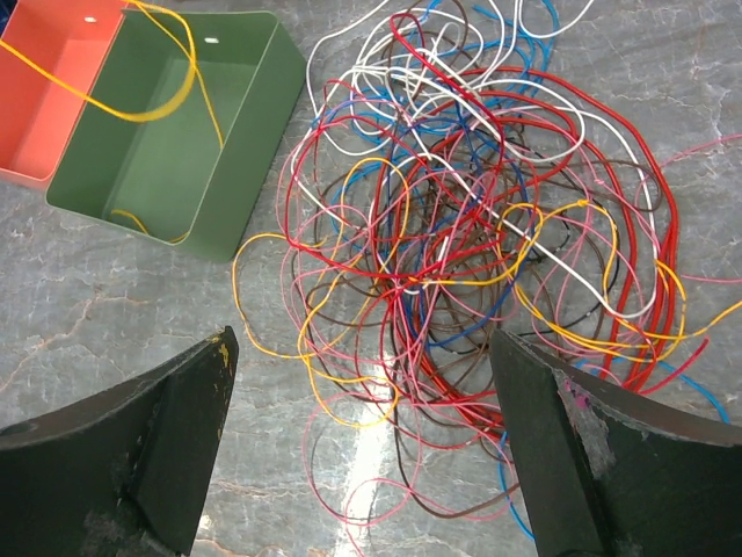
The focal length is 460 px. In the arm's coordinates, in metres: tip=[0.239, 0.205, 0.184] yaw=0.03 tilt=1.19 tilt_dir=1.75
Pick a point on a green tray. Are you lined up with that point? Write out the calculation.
Green tray: pixel (160, 171)
Spot straight below the gripper: (456, 379)
Error right in the picture: about -0.275 m
Error up in the picture: about 0.210 m
Picture right, in the arm's axes = (cos(yaw), sin(yaw)) = (cos(0.03), sin(0.03)) = (1.000, 0.030)
Picture up, in the arm's axes = (-sin(yaw), cos(yaw)) = (-0.030, 1.000)
Move = error right * picture right + error up * picture up = -0.275 * (1.000, 0.030) + 0.210 * (-0.030, 1.000) = (-0.281, 0.202) m
Goal = tip + move = (0.239, 0.205) + (-0.281, 0.202) = (-0.042, 0.407) m
Length of the move = sqrt((-0.281)^2 + 0.202^2) = 0.346 m
Lined up (within 0.02 m)? 0.346 >= 0.02, so no
